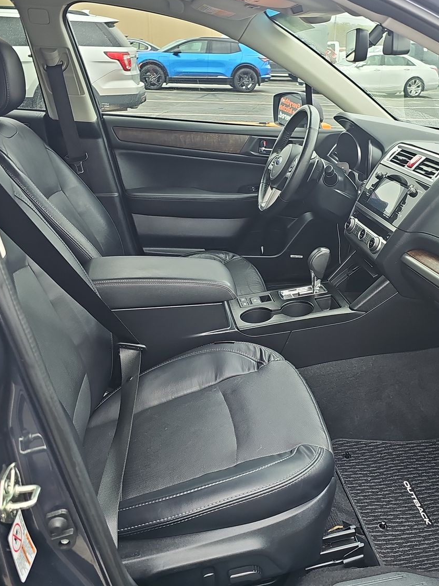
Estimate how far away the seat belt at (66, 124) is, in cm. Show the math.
Opposite edges: (53, 64), (81, 174)
Real size ≈ 38.3 cm
Size in pixels = sqrt((81 - 53)^2 + (174 - 64)^2) = 114 px
Focal length ≈ 550 px
Distance = focal length * real size / size in pixels = 550 * 38.3 / 114 = 184.8 cm
